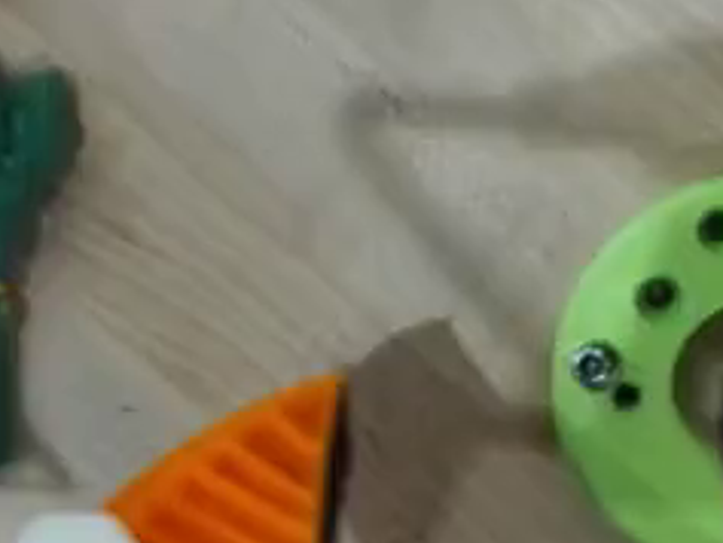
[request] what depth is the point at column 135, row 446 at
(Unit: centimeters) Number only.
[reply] 28.2
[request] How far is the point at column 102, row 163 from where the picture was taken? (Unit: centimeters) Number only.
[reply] 27.8
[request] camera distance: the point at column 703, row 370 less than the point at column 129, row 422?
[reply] yes
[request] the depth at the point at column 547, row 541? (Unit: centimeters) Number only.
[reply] 25.9
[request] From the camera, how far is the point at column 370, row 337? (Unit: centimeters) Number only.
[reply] 26.5
